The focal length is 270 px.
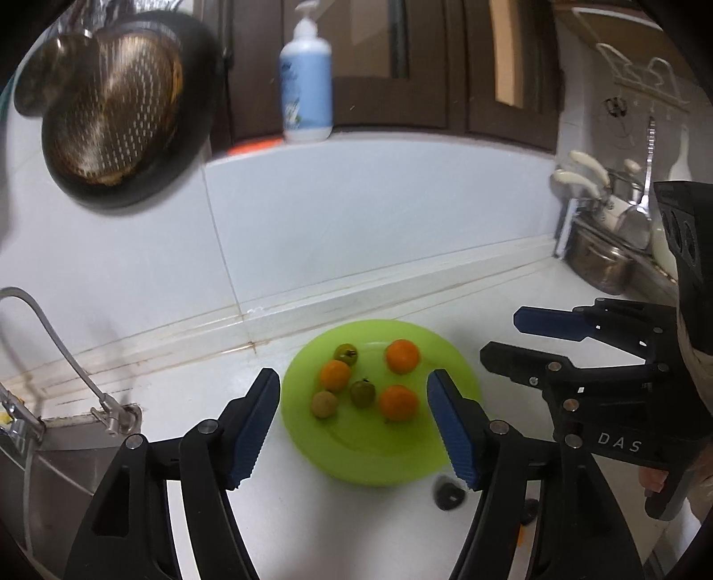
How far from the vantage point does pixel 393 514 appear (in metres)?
0.19

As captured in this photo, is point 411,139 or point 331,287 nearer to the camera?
point 411,139

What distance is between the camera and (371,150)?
29.2 cm

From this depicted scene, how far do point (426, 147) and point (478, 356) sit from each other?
0.29 m

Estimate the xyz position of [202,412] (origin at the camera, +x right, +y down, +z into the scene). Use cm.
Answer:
(-18.2, 13.3, 27.6)

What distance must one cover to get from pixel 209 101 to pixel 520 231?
0.57m

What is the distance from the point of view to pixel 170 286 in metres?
0.29

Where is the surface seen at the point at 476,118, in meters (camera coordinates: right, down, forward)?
(0.220, -0.329, 0.372)

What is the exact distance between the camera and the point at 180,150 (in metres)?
0.19

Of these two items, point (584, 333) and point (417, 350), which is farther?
point (417, 350)

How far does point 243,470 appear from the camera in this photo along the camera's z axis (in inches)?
2.66

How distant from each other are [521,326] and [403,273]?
25.9cm

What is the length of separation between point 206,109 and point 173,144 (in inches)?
1.85

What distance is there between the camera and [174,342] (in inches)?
12.37

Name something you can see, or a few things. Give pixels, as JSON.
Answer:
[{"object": "sink", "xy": [49, 454]}]

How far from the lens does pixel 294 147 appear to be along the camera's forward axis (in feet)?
0.86

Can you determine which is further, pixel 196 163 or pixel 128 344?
pixel 128 344

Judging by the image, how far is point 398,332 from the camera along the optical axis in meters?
0.36
